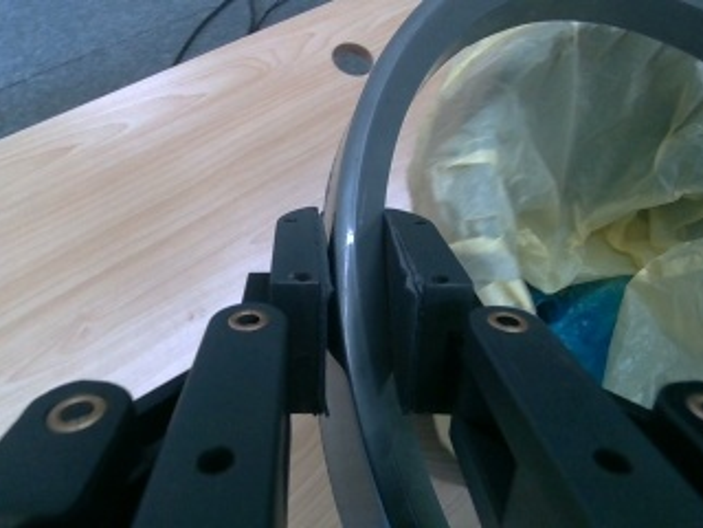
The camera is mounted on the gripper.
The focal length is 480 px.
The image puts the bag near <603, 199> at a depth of 310mm.
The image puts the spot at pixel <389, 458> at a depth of 85mm.
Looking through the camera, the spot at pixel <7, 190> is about 399mm away.
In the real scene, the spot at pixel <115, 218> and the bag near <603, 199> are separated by 383mm, point to point.
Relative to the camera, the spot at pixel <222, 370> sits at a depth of 65mm.
